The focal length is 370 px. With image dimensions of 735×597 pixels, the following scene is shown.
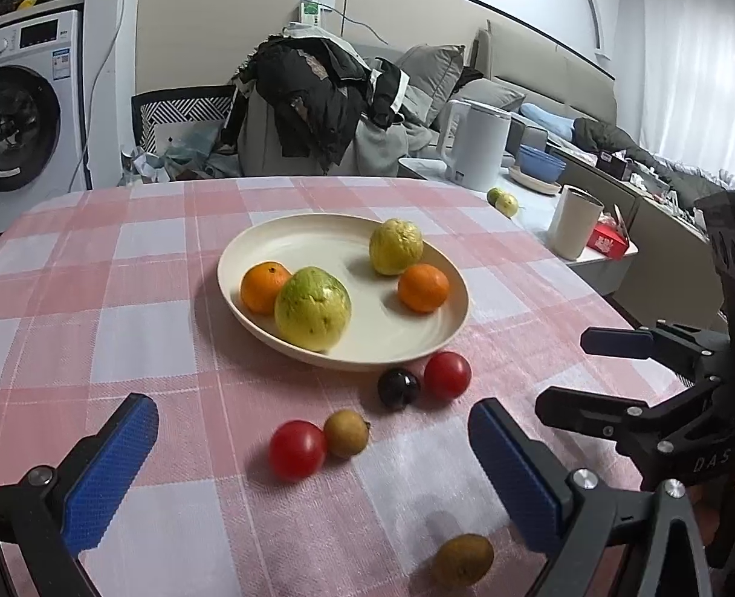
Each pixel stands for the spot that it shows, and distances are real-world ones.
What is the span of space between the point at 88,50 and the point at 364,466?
1.396 meters

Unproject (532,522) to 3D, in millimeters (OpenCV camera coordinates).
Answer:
(42, 54, 72)

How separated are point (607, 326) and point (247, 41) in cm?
182.3

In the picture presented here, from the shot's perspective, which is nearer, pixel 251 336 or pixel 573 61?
pixel 251 336

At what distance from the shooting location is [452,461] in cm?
19.5

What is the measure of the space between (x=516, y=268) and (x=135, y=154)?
1.340 meters

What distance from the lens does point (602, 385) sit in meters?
0.271

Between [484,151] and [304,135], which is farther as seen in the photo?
[304,135]

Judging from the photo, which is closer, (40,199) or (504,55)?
(40,199)

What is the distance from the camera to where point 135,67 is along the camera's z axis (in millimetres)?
1197

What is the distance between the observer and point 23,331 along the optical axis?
18.2 cm

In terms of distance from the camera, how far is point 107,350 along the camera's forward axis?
0.198 metres

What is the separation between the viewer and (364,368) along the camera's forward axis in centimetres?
21.6

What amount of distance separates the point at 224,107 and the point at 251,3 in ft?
1.838

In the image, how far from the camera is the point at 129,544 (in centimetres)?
11.4

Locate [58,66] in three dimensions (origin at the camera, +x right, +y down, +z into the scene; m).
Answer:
(-0.963, -0.766, 0.694)

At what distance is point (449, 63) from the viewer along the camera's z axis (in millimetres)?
1365
